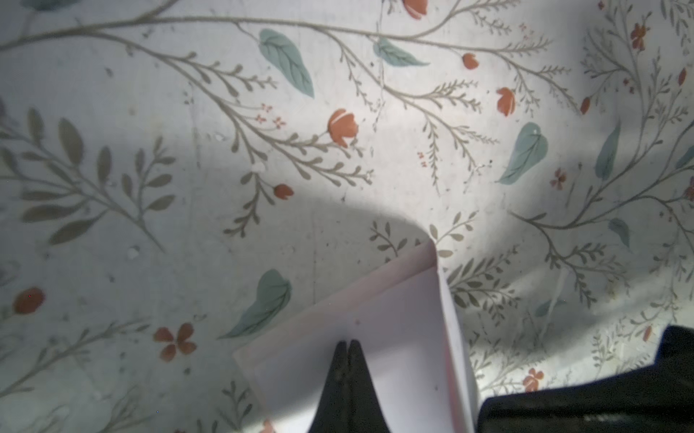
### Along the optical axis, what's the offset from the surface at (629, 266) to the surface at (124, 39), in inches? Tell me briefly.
-3.1 inches, approximately.

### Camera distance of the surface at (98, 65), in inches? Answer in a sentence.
The surface at (98, 65) sits about 2.7 inches away.

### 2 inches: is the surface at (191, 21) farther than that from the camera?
yes

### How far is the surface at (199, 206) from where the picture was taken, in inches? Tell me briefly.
3.1 inches from the camera.

